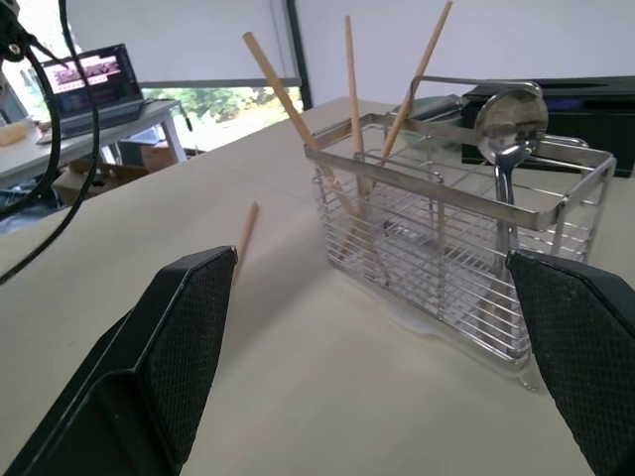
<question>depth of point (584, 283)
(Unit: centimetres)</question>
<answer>The camera is 7.3 cm from point (584, 283).</answer>
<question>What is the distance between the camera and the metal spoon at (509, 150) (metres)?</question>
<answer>0.258 m.</answer>
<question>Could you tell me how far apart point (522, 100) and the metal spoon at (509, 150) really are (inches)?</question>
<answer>The distance is about 1.2 in.</answer>
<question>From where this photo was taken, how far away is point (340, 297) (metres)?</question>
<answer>Approximately 0.370 m.</answer>
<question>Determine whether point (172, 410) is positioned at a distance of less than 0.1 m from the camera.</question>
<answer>Yes</answer>
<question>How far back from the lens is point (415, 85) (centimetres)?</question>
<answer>33.0 cm or so.</answer>
